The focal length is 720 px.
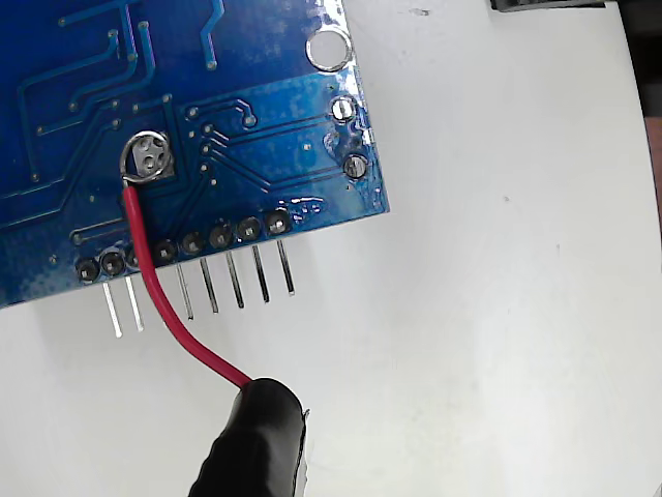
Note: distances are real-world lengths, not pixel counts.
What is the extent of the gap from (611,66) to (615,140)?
2.5cm

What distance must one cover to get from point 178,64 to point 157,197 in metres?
0.025

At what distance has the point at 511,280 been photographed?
0.223 metres

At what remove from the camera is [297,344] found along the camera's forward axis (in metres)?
0.217

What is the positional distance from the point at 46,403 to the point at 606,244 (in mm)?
193

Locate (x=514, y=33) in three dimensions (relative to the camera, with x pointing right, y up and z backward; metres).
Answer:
(0.052, 0.069, -0.211)

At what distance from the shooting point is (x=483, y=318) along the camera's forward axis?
22.3 cm

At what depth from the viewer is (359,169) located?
0.133 metres

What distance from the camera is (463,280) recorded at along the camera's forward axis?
0.221 meters

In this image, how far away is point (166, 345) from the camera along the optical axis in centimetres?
21.1

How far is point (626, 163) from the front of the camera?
22.2cm

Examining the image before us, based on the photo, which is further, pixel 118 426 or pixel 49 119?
pixel 118 426

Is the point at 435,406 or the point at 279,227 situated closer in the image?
the point at 279,227

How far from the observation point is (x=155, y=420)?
21.4 centimetres

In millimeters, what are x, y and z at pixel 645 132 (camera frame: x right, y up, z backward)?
(101, 41, -221)

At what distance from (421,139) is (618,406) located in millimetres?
119

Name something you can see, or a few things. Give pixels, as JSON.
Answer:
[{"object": "ring terminal", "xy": [143, 156]}]
